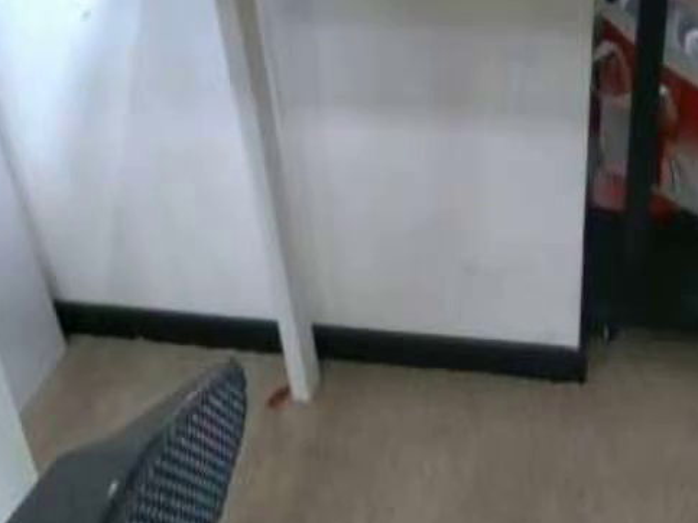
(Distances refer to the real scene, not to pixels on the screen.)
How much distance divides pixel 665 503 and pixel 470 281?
377 millimetres

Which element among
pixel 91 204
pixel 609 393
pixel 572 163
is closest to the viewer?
pixel 572 163

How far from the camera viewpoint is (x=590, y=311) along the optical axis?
1102 millimetres

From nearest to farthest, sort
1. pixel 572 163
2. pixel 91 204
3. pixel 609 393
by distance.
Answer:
pixel 572 163
pixel 609 393
pixel 91 204

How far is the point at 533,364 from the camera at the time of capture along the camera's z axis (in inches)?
43.31

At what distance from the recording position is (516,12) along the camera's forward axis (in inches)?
35.19

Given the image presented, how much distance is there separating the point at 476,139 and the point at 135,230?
578 millimetres

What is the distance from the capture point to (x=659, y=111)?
1.11 m

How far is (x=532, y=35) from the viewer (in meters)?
0.90

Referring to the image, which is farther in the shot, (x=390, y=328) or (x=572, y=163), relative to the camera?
(x=390, y=328)

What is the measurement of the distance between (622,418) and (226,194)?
2.181 feet

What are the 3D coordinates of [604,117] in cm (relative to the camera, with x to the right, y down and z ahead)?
(44.0, -18.5, 115.8)

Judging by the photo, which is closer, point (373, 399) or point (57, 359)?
point (373, 399)

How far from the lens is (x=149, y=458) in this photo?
97 millimetres

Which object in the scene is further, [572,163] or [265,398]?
[265,398]

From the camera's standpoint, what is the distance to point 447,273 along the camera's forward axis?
1.08 meters

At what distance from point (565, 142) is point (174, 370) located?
27.74 inches

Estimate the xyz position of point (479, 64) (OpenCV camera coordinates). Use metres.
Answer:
(0.178, -0.198, 0.937)

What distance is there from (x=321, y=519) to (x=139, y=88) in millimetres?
541

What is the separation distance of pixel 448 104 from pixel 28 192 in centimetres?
70.6

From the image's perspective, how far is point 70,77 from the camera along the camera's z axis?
1.13 m

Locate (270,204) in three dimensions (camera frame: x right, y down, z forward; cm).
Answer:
(-9.9, -5.7, 100.0)

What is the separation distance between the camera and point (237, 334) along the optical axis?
124.5 cm
